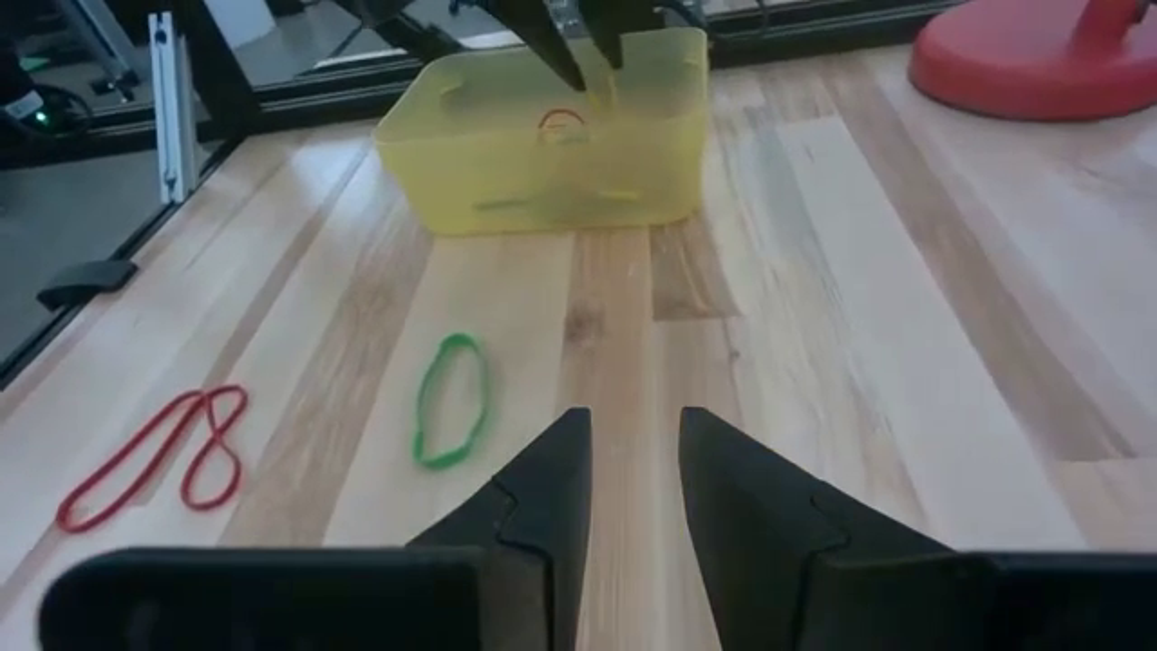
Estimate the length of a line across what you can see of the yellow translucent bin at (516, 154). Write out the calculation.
True size ≈ 17.4 cm
Edge pixels: (377, 141), (705, 124)
Size in pixels = √((705 - 377)² + (141 - 124)²) = 328 px
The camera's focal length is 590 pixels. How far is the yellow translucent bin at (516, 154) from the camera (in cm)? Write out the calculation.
Distance = focal length × true size / size in pixels = 590 × 17.4 / 328 = 31.3 cm
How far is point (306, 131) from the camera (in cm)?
52.4
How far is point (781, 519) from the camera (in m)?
0.066
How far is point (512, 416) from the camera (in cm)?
25.5
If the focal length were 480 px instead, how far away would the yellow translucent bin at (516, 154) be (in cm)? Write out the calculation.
Distance = focal length × true size / size in pixels = 480 × 17.4 / 328 = 25.5 cm
